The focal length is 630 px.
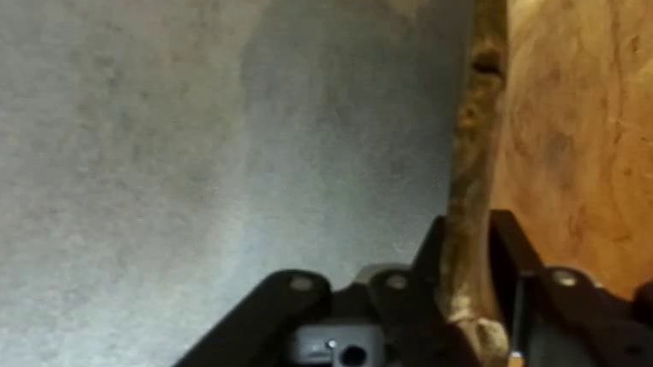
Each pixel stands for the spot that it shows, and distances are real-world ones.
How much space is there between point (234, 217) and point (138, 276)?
0.086 ft

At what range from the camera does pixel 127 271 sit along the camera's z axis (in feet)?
0.39

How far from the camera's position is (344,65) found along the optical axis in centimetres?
16.8

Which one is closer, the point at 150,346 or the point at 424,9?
the point at 150,346

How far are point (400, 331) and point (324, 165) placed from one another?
6.6cm

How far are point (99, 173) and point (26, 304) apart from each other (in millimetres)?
25

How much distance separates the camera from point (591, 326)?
0.10 meters

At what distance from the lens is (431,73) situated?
20.7cm

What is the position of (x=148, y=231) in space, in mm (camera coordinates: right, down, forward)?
(-34, 9, 122)

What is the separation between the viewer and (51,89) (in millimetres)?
105

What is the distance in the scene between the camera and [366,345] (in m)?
0.12

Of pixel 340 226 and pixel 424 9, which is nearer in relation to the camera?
pixel 340 226

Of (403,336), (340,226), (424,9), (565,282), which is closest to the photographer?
(403,336)

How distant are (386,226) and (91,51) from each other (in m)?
0.11

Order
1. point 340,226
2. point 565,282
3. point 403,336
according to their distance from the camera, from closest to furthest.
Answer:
1. point 403,336
2. point 565,282
3. point 340,226

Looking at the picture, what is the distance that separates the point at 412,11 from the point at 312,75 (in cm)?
5.4

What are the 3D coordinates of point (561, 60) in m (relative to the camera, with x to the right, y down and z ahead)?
(0.080, -0.042, 0.212)

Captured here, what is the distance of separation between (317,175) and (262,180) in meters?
0.02

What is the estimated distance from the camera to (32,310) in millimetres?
105

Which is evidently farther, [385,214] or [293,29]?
[385,214]

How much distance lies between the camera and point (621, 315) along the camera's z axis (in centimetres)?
11.1

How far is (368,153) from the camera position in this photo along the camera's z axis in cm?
18.0

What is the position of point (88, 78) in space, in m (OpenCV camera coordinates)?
(-0.041, -0.018, 0.110)
